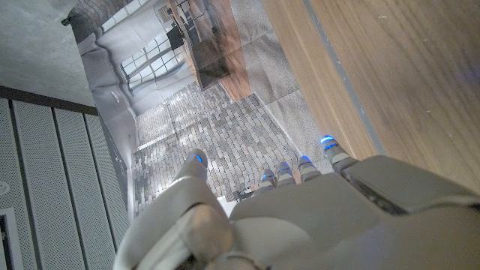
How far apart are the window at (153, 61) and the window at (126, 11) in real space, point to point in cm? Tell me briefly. distance from the window at (153, 61) to the window at (126, 11) is roughly 26 cm
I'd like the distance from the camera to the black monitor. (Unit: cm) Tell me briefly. The distance between the lens and the black monitor is 67 cm.
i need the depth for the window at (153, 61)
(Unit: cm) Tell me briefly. Looking through the camera, the window at (153, 61) is about 70 cm away.
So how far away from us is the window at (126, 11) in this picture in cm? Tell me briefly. The window at (126, 11) sits 73 cm from the camera.
